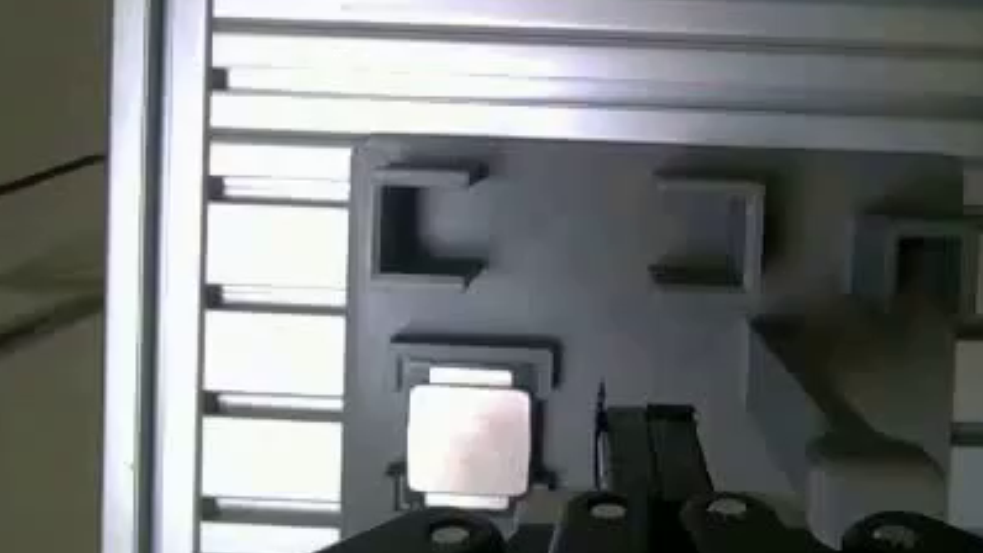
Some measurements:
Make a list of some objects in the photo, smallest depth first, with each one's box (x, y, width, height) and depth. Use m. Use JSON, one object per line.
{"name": "white square block", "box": [408, 385, 123, 114], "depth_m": 0.333}
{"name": "gray plastic board", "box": [343, 138, 618, 393], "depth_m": 0.346}

